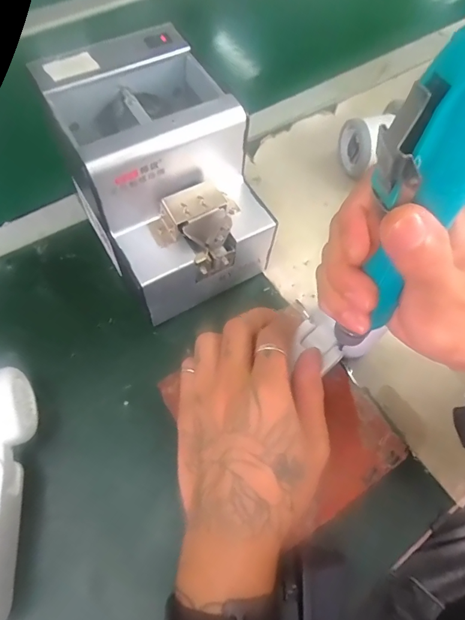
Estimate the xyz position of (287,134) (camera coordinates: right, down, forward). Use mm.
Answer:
(66, -208, 484)

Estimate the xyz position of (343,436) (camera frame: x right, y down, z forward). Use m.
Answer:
(0.082, 0.093, 0.302)

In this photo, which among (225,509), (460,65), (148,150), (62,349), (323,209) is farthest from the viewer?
(323,209)

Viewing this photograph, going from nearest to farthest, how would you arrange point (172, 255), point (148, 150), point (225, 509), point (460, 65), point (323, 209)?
point (460, 65) < point (225, 509) < point (148, 150) < point (172, 255) < point (323, 209)

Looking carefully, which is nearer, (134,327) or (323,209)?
(134,327)

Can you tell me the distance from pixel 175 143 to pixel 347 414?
0.234 metres

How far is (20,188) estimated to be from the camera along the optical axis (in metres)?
0.432

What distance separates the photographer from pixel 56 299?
14.91 inches

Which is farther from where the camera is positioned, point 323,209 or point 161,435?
point 323,209

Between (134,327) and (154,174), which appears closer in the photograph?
(154,174)

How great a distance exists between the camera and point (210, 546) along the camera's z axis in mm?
231

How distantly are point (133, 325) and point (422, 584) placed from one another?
0.376m

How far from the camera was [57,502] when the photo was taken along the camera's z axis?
1.022 ft

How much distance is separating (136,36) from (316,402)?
1.004ft

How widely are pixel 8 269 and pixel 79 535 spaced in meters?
0.241

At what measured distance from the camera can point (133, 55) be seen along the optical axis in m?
0.315

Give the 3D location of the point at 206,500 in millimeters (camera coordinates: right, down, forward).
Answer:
(-16, 114, 243)

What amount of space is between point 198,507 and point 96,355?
171 mm

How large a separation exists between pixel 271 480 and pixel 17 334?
0.852 ft

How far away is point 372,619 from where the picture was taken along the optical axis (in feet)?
1.280

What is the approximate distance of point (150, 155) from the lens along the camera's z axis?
282mm

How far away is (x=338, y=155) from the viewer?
0.476 metres

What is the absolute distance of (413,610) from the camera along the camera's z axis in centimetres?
38.2
